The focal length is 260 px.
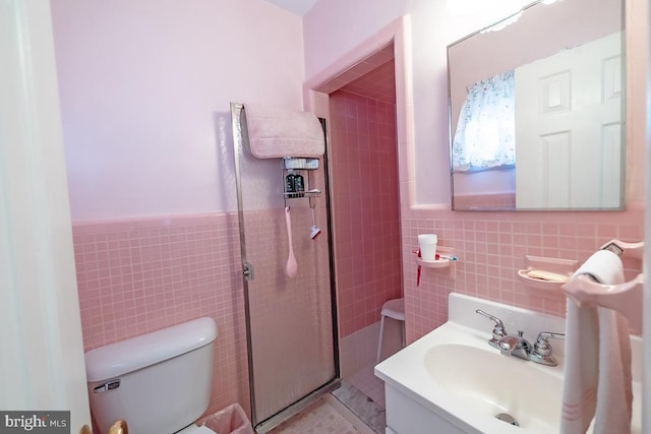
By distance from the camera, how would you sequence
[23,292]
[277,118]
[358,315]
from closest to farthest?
[23,292] < [277,118] < [358,315]

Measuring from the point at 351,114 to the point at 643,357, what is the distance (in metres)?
1.94

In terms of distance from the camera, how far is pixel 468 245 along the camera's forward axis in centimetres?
95

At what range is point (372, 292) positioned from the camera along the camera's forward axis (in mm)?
2125

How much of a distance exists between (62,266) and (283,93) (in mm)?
1432

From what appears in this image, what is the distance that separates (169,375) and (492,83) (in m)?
1.59

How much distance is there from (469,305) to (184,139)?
1.42m

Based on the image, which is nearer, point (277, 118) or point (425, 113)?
point (425, 113)

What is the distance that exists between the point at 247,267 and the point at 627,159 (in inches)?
55.5

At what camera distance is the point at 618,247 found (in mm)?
628

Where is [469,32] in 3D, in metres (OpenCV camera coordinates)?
(0.49, -0.63, 0.90)

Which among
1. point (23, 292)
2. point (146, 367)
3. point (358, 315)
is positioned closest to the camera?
point (23, 292)

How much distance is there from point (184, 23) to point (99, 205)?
935 millimetres

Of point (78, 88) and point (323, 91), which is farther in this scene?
point (323, 91)

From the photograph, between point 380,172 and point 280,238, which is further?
point 380,172

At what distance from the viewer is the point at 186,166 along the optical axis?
1.27 m

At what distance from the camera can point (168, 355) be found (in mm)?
1032

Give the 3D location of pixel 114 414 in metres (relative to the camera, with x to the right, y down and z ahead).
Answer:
(-0.77, 0.72, 0.96)

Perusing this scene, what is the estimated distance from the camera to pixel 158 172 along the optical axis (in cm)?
121

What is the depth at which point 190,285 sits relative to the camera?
4.21 ft

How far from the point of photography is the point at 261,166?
56.4 inches

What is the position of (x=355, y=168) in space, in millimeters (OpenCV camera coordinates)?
(228, -372, 2002)

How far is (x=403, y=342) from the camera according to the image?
2.16m
